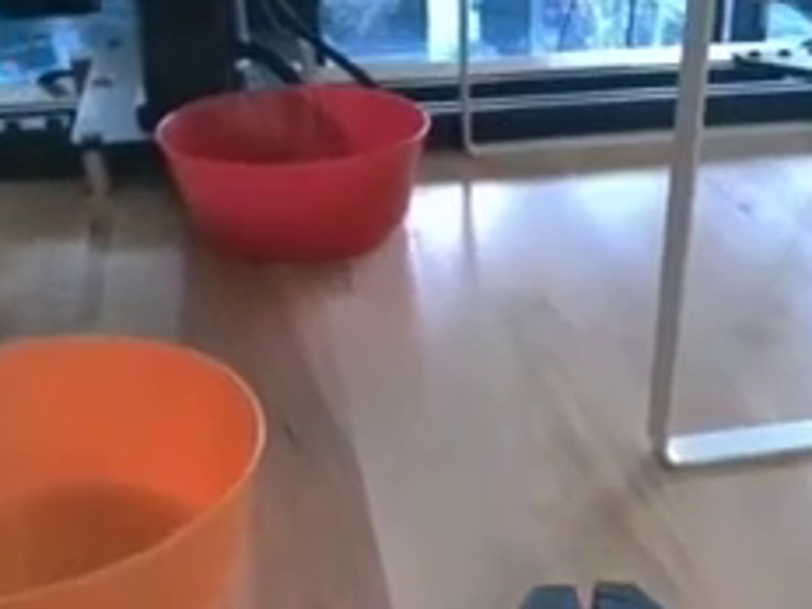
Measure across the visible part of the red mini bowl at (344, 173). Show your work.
True span ≈ 10.0 cm
Edges: (173, 173), (414, 173)
Span in pixels = 414 - 173 = 241 px
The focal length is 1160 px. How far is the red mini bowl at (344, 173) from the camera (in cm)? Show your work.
Distance = focal length * true span / span in pixels = 1160 * 10.0 / 241 = 48.1 cm
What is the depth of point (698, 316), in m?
0.451
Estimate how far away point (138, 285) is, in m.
0.479
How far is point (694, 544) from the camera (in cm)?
32.7
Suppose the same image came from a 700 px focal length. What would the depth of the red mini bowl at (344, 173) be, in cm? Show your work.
Distance = focal length * true span / span in pixels = 700 * 10.0 / 241 = 29.0 cm
